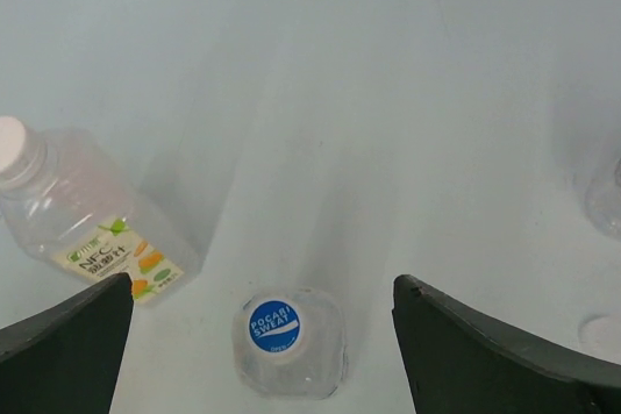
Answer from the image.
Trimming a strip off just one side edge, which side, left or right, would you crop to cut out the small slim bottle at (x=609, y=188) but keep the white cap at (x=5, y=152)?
right
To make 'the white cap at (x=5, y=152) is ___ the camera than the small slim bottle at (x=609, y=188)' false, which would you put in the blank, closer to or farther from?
farther from
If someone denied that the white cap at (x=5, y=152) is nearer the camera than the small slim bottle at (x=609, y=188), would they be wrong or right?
wrong
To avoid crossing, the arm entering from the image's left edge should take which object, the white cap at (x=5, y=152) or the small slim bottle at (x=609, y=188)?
the white cap
